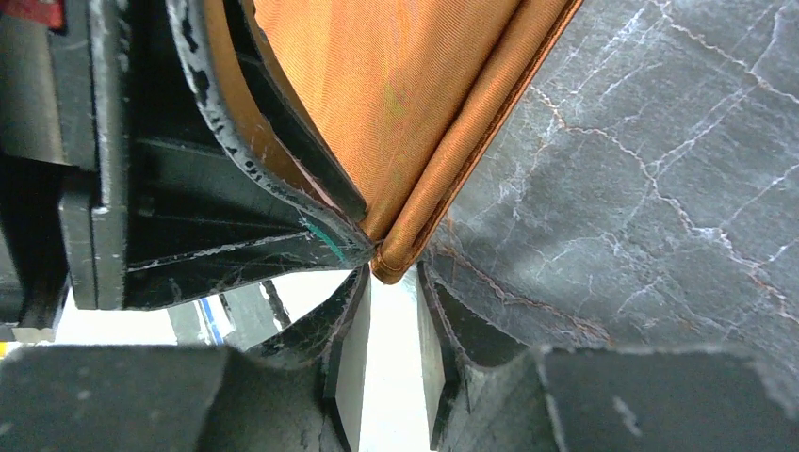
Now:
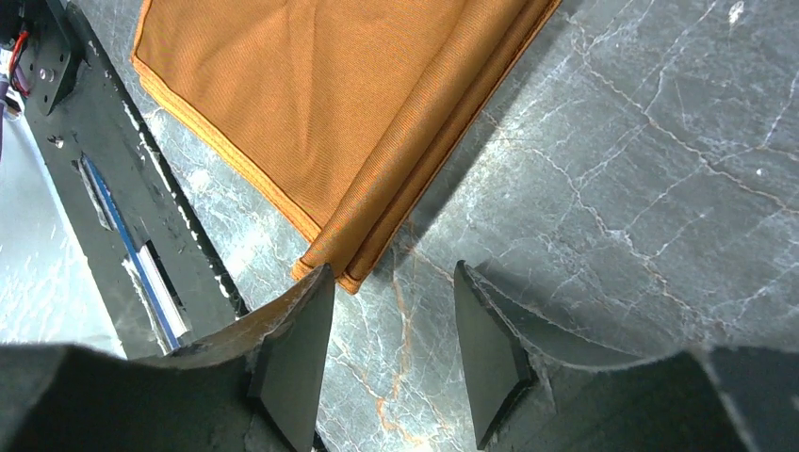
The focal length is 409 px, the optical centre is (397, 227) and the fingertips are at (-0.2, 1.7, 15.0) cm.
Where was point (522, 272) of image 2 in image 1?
[580, 280]
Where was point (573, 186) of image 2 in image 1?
[647, 173]
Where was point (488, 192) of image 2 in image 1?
[539, 183]
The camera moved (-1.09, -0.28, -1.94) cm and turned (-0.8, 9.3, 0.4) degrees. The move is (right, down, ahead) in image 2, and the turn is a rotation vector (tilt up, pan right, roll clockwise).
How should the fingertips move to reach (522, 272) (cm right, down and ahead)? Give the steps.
Match in image 1: (580, 280)
Lens distortion: small
Corrected for the turn = (580, 280) rotated by (0.8, -9.3, -0.4) degrees = (505, 270)
Shift in x = 505 - 522 = -17 px
Pixels from centre = 505 - 397 = 108 px
Depth = (focal length × move right - pixels from centre × move ahead) / shift = (409 × (-1.09) - 108 × (-1.94)) / (-17) = (-445.81 - (-209.52)) / (-17) = -236.29 / (-17) = 13.9 cm
Right of the camera = (x - centre x) × depth / focal length = (522 - 397) × 13.9 / 409 = 4.2 cm
Down from the camera = (y - centre y) × depth / focal length = (272 - 227) × 13.9 / 409 = 1.5 cm
Offset = (right, down, depth) - fingertips = (4.2, 1.5, 13.9) - (-0.2, 1.7, 15.0) = (4.4, -0.2, -1.1) cm
Between the fingers? maybe
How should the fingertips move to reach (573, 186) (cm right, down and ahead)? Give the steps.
Match in image 1: (647, 173)
Lens distortion: small
Corrected for the turn = (647, 173) rotated by (0.8, -9.3, -0.4) degrees = (563, 170)
Shift in y = 170 - 186 = -16 px
Pixels from centre = 170 - 227 = -57 px
Depth = (focal length × move down - pixels from centre × move ahead) / shift = (409 × (-0.28) - (-57) × (-1.94)) / (-16) = (-114.52 - 110.58) / (-16) = -225.1 / (-16) = 14.1 cm
Right of the camera = (x - centre x) × depth / focal length = (573 - 397) × 14.1 / 409 = 6.1 cm
Down from the camera = (y - centre y) × depth / focal length = (186 - 227) × 14.1 / 409 = -1.4 cm
Offset = (right, down, depth) - fingertips = (6.1, -1.4, 14.1) - (-0.2, 1.7, 15.0) = (6.3, -3.1, -0.9) cm
Between the fingers? no
